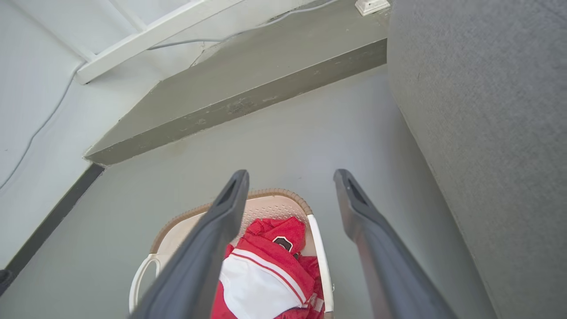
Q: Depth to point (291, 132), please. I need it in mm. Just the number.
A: 543
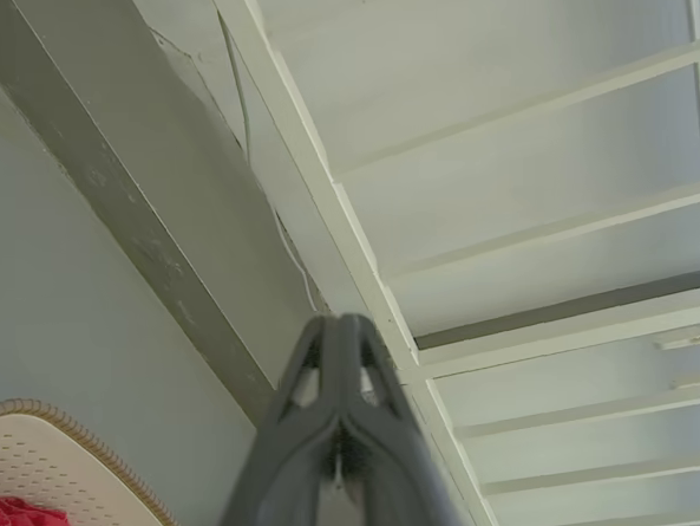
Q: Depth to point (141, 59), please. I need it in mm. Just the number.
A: 755
